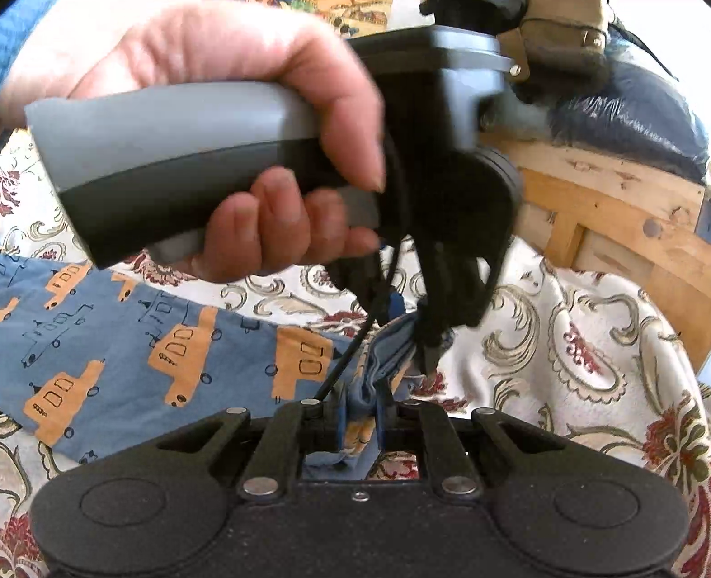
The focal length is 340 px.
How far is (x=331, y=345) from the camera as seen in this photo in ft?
0.839

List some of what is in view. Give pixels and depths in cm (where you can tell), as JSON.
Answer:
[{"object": "dark shiny cushion", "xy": [628, 117]}, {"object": "pants", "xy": [131, 339], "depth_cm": 22.0}]

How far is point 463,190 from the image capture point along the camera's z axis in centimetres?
10.6

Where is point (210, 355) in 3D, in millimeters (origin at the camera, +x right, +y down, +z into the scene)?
(-105, 47, 227)

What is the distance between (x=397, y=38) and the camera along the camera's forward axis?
0.079 meters

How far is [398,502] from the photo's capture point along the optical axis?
5.0 centimetres

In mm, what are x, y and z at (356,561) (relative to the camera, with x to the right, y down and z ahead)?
(0, 38, 36)

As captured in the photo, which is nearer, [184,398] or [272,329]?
[184,398]

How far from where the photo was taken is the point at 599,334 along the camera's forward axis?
0.212 m

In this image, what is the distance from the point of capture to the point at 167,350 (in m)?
0.219

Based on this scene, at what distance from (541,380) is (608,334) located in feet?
0.244

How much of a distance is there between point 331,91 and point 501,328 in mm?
243

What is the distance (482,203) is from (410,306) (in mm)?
244

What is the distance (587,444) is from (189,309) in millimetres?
315

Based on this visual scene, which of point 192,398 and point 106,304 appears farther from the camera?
point 106,304

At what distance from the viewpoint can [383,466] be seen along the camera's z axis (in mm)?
168

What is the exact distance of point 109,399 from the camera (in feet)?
0.551

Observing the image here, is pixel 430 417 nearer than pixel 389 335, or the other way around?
pixel 430 417
